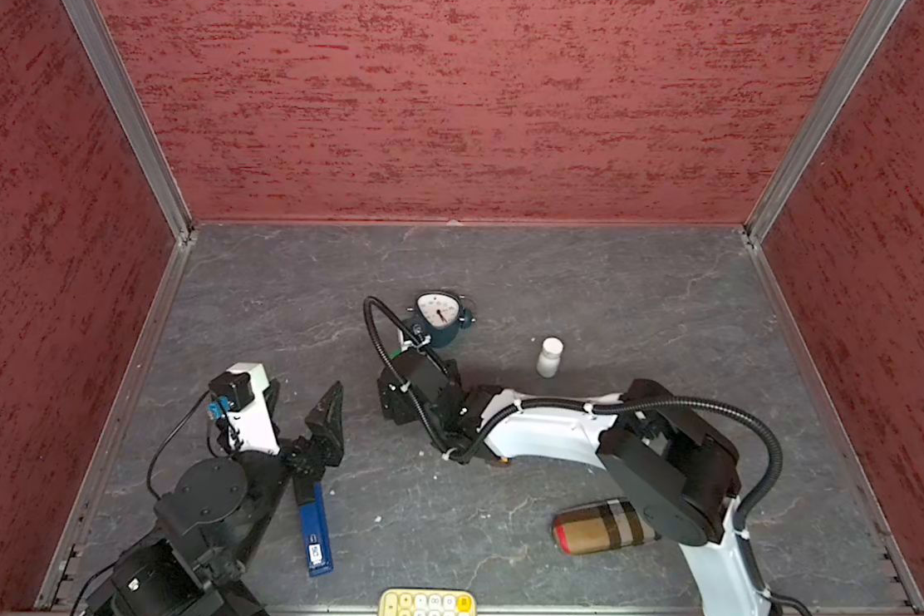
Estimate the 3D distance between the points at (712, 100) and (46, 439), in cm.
117.8
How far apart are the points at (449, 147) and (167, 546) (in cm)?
79.3
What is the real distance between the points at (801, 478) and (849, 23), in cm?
70.6
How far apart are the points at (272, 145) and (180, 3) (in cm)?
27.7
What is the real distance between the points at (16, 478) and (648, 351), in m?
0.971
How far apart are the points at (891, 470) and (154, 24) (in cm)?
132.5
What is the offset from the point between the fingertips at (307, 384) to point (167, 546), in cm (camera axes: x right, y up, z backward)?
-9.4, -12.3, 14.8
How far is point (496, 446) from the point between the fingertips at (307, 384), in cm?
22.9
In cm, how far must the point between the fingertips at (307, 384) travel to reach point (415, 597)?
32.6
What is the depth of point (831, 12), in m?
0.926
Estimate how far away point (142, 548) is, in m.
0.544
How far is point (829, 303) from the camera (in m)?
1.046
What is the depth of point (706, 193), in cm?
120.4
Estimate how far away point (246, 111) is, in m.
1.070
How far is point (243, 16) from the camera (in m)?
0.929
